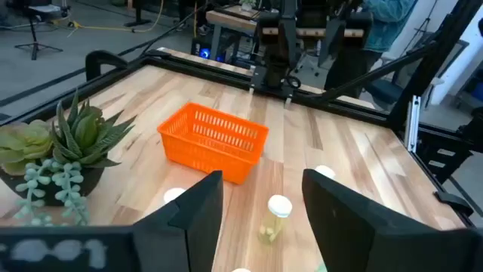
remaining end effector advance to the orange basket at (x=213, y=140) (cm): 32.0
the white cap at (x=279, y=202) vertical displacement from TCP boresight, wrist camera (cm): 10.7 down
the orange basket at (x=213, y=140) horizontal offset from tool tip (cm): 6.5 left
fingertip-to-plant at (x=26, y=140) lateral offset (cm): 22.8 left
end effector advance needed to reach the potted succulent at (x=54, y=161) (cm): 12.3
